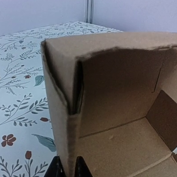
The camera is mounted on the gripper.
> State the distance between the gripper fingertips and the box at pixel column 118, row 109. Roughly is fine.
Around 3 inches, I'd say.
